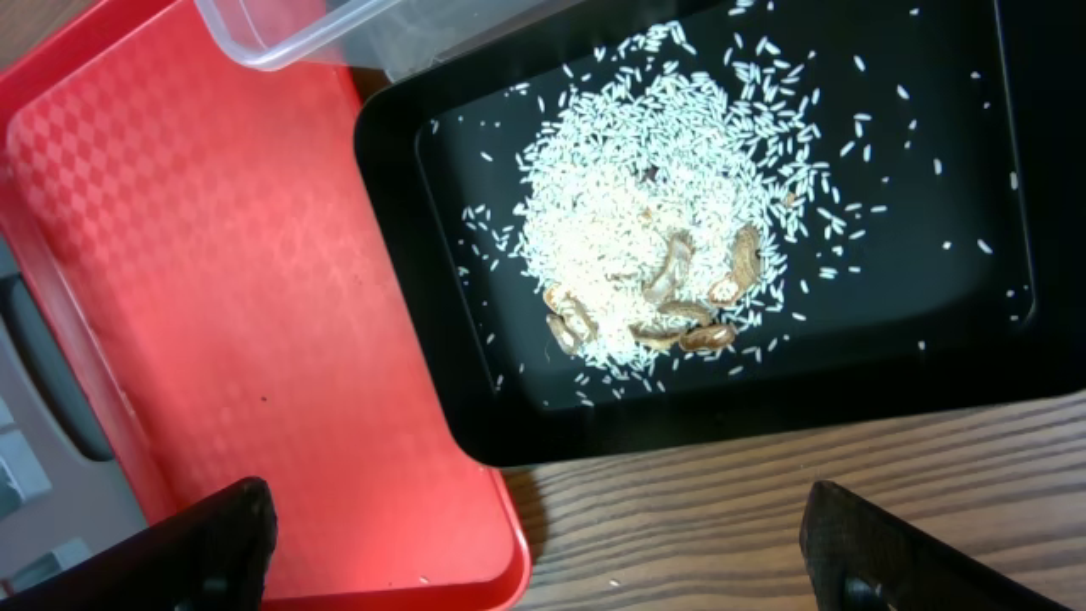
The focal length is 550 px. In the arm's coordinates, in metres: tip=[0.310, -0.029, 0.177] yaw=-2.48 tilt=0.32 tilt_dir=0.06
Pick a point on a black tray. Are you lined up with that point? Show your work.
Black tray: pixel (850, 374)
Where the gripper would land: (640, 289)
Error right in the picture ≈ 0.096 m
Error up in the picture ≈ -0.033 m
Picture right, in the arm's axes = (cos(yaw), sin(yaw)) = (cos(-2.48), sin(-2.48)) = (-0.789, -0.614)
Picture up, in the arm's axes = (-sin(yaw), cos(yaw)) = (0.614, -0.789)
Move = error right × picture right + error up × picture up = 0.096 × (-0.789, -0.614) + (-0.033) × (0.614, -0.789) = (-0.096, -0.033) m
Goal = tip + move = (0.310, -0.029) + (-0.096, -0.033) = (0.214, -0.062) m
Length of the move = √((-0.096)² + (-0.033)²) = 0.102 m
Lined up (within 0.02 m)? 0.102 ≥ 0.02, so no
